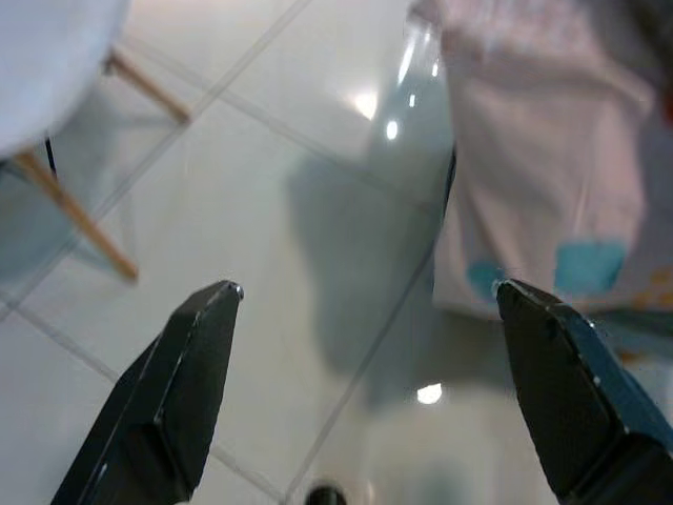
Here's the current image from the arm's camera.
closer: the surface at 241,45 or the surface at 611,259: the surface at 611,259
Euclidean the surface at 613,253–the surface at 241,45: 97.4 cm
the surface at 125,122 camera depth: 92.0 cm
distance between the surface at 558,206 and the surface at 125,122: 89.1 cm
